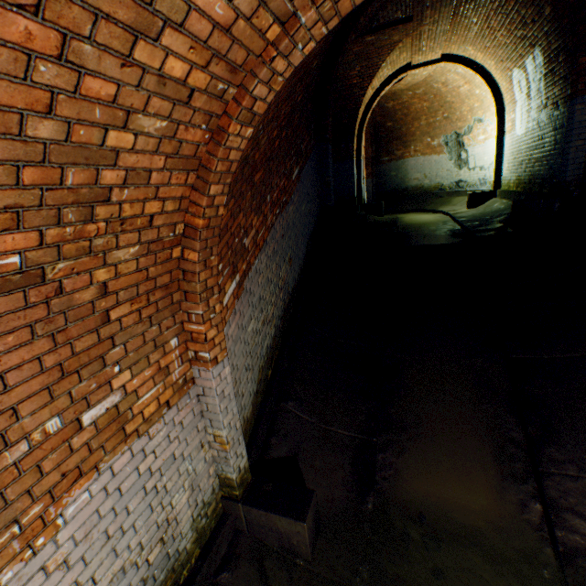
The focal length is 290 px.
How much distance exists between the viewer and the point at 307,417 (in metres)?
4.02

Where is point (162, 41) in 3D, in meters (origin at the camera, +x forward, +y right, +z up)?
(1.15, -0.51, 0.99)

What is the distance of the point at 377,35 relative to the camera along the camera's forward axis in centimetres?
709

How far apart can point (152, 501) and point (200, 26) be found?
9.78 feet

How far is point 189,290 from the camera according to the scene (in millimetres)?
2326

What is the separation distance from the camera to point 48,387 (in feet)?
5.01

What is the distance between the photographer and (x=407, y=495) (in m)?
3.34

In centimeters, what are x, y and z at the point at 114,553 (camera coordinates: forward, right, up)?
(197, -119, -175)

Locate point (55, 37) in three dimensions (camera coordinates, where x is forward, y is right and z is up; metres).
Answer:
(0.90, -0.73, 0.78)

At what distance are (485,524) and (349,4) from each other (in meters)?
4.49

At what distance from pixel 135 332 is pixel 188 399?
35.7 inches

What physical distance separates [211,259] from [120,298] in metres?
0.74

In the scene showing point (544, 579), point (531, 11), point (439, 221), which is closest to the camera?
point (544, 579)

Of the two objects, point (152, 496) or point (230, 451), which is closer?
point (152, 496)

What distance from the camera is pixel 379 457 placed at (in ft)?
12.1

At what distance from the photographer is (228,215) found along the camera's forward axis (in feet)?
9.72

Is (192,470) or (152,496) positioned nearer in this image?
(152,496)

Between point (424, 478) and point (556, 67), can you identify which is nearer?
point (424, 478)

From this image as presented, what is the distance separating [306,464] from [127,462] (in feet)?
7.49

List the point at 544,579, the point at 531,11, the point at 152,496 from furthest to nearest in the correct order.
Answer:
the point at 531,11
the point at 544,579
the point at 152,496

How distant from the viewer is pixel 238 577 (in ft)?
9.24

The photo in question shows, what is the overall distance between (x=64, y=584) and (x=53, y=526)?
39cm

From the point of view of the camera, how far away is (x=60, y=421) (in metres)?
1.61
